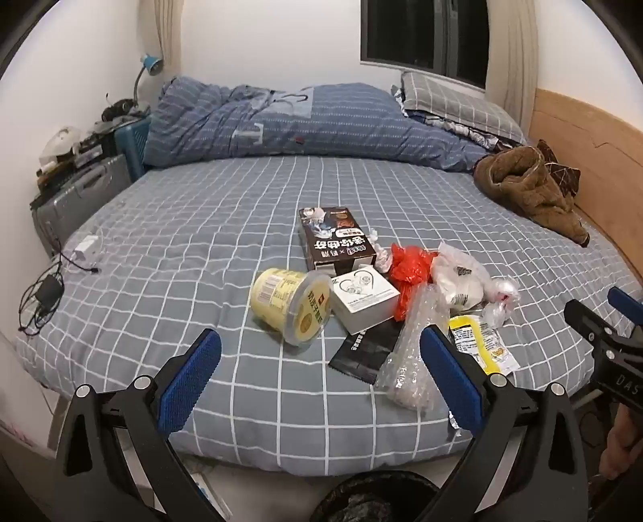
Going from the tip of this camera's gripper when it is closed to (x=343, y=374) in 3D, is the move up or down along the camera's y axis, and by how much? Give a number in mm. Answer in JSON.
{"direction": "down", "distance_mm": 84}

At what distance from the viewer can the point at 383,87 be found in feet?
3.395

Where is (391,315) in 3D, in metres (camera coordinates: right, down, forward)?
(0.092, 0.065, 0.300)

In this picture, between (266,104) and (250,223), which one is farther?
(266,104)

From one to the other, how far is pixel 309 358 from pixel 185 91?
40.40 inches

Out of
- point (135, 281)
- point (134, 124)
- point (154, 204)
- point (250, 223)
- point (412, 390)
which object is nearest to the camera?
point (412, 390)

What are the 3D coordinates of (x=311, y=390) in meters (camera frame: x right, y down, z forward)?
(-0.007, 0.132, 0.233)

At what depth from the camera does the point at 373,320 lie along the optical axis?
0.292 meters

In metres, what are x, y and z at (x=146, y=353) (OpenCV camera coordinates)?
(-0.222, 0.115, 0.247)

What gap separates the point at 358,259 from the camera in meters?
0.338

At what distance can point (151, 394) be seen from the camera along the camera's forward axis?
6.0 centimetres

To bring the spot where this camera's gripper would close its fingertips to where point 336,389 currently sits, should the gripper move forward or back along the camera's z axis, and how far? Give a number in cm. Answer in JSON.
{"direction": "forward", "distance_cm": 10.4}

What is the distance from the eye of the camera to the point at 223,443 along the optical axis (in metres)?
0.197

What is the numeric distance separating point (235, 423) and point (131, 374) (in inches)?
6.04

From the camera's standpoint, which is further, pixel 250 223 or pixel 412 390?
pixel 250 223

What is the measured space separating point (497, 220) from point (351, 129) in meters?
0.600

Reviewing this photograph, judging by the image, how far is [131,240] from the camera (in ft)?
1.431

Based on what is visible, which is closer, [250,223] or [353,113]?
[250,223]

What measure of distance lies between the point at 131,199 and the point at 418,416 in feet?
3.016

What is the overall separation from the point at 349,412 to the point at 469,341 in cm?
17.1

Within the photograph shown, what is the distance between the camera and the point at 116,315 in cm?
27.2

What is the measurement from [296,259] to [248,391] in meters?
0.226

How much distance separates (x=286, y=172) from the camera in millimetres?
764

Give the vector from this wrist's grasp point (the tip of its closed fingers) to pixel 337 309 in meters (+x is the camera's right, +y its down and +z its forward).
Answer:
(0.024, 0.021, 0.172)

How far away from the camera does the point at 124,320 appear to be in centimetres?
27.0

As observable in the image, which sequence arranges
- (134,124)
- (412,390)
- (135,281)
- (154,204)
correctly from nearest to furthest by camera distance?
1. (412,390)
2. (135,281)
3. (154,204)
4. (134,124)

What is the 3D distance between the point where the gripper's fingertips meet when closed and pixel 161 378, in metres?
0.084
